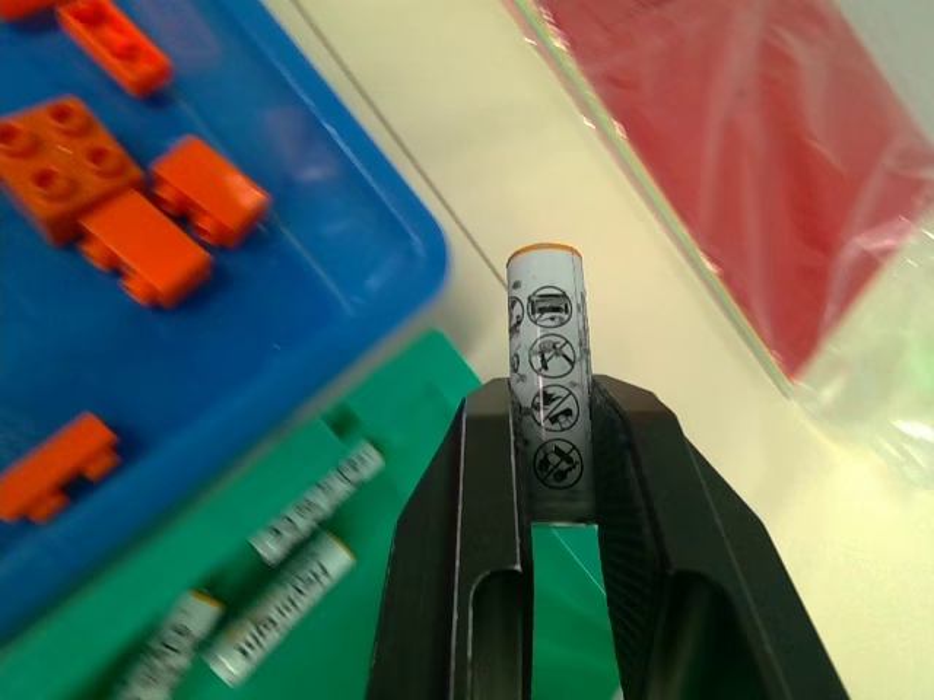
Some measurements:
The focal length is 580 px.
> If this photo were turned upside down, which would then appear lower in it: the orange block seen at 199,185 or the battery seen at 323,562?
The orange block.
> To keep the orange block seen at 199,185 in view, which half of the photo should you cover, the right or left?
Right.
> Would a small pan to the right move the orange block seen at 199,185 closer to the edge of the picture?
Yes.
